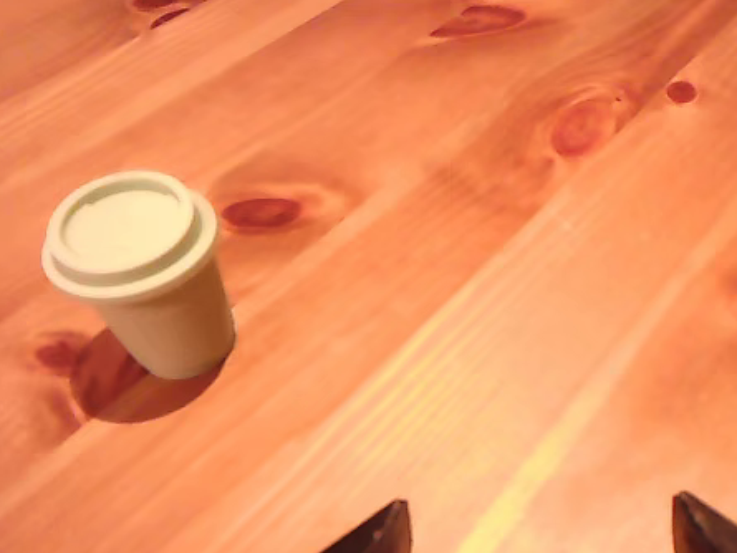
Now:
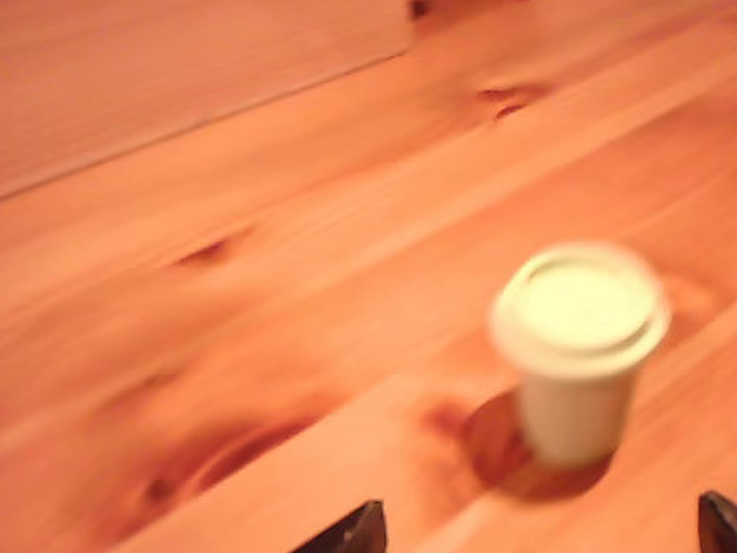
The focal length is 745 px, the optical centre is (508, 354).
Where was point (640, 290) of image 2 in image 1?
[185, 207]
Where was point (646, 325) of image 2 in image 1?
[188, 239]
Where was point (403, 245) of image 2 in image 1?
[36, 178]
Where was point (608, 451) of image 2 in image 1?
[218, 358]
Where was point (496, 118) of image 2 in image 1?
[152, 27]
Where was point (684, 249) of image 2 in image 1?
[326, 151]
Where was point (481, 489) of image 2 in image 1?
[92, 411]
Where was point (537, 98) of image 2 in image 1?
[199, 2]
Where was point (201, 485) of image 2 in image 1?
out of view
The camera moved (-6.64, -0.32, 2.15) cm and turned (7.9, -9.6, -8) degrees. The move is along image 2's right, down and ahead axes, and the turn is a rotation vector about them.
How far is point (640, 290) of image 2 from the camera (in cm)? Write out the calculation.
Same point in image 1: (185, 207)
Lens distortion: small
Corrected for the turn = (185, 207) rotated by (-7.9, 9.6, 8) degrees = (344, 285)
Disparity in x = 344 - 640 = -296 px
Pixels from centre = 344 - 508 = -164 px
Depth = (focal length · move right - pixels from centre · move ahead) / disparity = (745 · (-6.64) - (-164) · 2.15) / (-296) = (-4946.8 - (-352.6)) / (-296) = -4594.2 / (-296) = 15.5 cm
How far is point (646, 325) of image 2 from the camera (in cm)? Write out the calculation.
Same point in image 1: (188, 239)
Lens distortion: small
Corrected for the turn = (188, 239) rotated by (-7.9, 9.6, 8) degrees = (341, 314)
Disparity in x = 341 - 646 = -305 px
Pixels from centre = 341 - 508 = -167 px
Depth = (focal length · move right - pixels from centre · move ahead) / disparity = (745 · (-6.64) - (-167) · 2.15) / (-305) = (-4946.8 - (-359.05)) / (-305) = -4587.75 / (-305) = 15.0 cm
